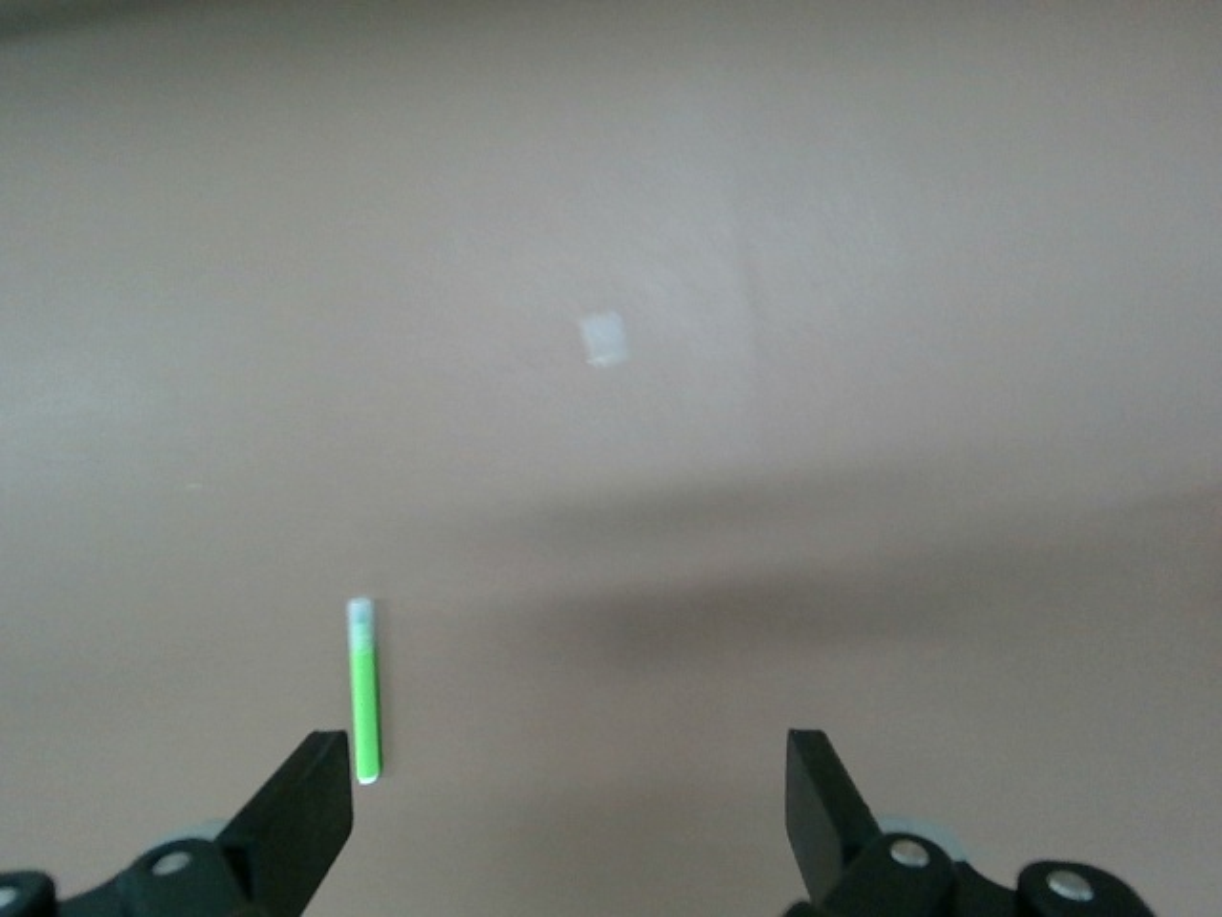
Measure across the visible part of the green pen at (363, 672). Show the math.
True span ≈ 13.2 cm
Edge pixels: (360, 598), (368, 781)
Span in the image = √((368 − 360)² + (781 − 598)²) = 183 px
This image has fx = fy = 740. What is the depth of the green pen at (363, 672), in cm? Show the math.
Depth = focal length × true span ÷ span in the image = 740 × 13.2 ÷ 183 = 53.4 cm
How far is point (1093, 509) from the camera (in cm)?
45.2
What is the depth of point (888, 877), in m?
0.099
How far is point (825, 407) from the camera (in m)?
0.460
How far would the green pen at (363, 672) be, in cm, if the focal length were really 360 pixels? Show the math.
Depth = focal length × true span ÷ span in the image = 360 × 13.2 ÷ 183 = 26.0 cm
